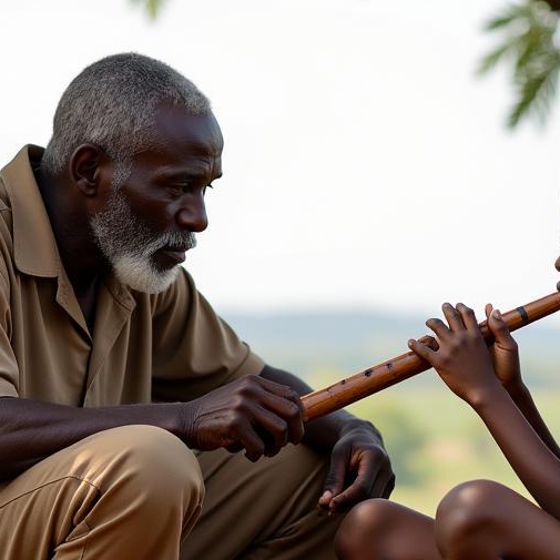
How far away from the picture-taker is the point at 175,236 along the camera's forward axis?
143 inches

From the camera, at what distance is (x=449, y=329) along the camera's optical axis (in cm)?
327

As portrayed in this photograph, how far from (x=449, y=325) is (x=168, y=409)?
670mm

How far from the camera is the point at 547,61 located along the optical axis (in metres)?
7.49

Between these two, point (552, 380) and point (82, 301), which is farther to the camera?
point (552, 380)

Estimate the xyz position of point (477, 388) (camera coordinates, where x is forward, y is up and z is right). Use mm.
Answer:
(3162, -241, 438)

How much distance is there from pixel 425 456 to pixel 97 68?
7045 centimetres

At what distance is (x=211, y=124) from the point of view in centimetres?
371

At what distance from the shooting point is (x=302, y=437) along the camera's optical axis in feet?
11.7

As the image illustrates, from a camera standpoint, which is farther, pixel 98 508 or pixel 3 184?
pixel 3 184

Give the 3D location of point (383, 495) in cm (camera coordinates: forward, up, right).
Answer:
(376, -57, 27)

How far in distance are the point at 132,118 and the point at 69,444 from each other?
0.89 metres

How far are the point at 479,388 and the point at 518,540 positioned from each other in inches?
16.2

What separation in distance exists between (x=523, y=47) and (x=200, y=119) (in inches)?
166

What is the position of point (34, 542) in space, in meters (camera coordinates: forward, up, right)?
(3.07, -0.56, -0.52)

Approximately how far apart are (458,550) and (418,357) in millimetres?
553

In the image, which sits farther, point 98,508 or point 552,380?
point 552,380

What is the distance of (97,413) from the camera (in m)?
3.20

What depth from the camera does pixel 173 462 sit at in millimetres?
3015

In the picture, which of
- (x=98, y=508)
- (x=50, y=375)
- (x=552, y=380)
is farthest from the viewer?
(x=552, y=380)

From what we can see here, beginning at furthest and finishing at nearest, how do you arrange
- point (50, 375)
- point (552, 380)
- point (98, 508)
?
point (552, 380) > point (50, 375) > point (98, 508)

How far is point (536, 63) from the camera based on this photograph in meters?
7.51

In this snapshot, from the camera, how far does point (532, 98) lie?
7441 mm
